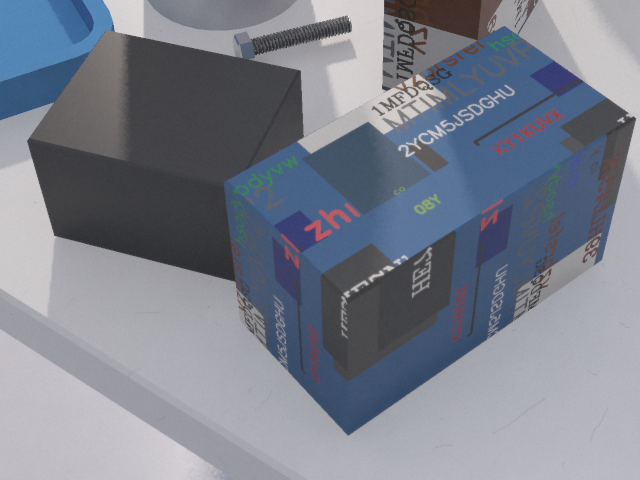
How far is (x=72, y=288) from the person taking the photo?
438 mm

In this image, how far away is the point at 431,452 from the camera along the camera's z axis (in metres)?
0.39

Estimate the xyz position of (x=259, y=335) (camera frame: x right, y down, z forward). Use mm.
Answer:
(-21, 33, 416)

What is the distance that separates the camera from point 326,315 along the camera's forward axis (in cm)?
35.6

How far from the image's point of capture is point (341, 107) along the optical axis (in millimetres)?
499

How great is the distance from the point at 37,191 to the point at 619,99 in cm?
24.2

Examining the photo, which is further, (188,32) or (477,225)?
(188,32)

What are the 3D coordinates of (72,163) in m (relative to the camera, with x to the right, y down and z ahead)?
(-0.087, -0.027, 0.417)

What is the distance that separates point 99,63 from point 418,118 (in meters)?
0.13

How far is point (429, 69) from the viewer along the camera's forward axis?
403 millimetres

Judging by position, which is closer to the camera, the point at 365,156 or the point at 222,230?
the point at 365,156

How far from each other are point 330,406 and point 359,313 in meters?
0.06

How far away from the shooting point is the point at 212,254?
42.9 cm

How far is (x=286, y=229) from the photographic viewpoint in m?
0.36

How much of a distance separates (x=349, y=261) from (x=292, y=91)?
0.11 m

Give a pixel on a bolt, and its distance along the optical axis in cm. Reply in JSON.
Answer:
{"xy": [289, 37], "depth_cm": 51.7}

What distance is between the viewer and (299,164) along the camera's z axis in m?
0.38

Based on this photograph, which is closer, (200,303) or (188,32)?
(200,303)
